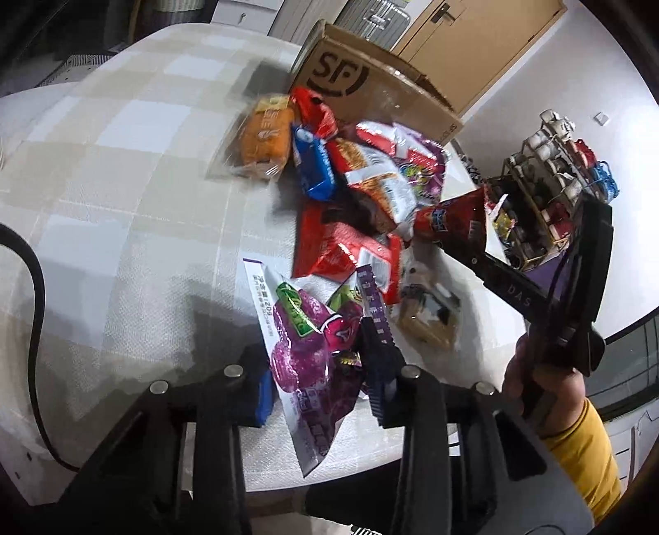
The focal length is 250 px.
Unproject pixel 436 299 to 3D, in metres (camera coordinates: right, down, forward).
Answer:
(0.093, 0.033, 0.196)

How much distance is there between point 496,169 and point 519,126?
50.9cm

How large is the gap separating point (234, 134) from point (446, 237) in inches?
8.72

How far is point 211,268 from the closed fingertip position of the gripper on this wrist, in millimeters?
77

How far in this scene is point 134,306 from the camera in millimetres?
112

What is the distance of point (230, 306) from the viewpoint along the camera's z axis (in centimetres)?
14.0

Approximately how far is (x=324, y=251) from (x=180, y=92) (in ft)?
0.808

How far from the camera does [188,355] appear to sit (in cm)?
11.7

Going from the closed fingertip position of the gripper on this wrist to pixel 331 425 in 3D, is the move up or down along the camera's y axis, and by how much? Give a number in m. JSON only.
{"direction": "down", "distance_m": 0.026}

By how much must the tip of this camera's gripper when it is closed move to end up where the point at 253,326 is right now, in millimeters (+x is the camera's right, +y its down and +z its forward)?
(-42, 5, 11)

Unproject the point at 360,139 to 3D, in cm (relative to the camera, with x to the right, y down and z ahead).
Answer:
(2.7, -9.4, 18.1)

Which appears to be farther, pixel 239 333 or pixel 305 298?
pixel 239 333

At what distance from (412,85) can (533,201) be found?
164.7 centimetres

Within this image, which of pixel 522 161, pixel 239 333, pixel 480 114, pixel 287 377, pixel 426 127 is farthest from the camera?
pixel 480 114

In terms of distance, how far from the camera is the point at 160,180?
153mm

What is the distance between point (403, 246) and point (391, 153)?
8.5cm

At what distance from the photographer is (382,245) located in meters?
0.180

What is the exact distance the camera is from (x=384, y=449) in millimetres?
138

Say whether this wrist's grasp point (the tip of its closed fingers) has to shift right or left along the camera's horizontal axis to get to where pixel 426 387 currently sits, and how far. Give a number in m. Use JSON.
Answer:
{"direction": "right", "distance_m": 0.028}

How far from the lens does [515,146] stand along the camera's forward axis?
156.7cm

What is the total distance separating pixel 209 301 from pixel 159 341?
0.127ft

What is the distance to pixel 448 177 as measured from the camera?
1.382 feet

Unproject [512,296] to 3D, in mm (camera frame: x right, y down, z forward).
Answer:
(157, 31, 169)

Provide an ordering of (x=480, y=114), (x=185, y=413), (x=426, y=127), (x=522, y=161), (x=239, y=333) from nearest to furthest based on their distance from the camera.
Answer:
(x=185, y=413), (x=239, y=333), (x=426, y=127), (x=522, y=161), (x=480, y=114)

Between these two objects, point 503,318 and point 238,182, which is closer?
point 238,182

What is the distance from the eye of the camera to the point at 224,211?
0.548 ft

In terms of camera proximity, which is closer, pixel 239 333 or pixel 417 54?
pixel 239 333
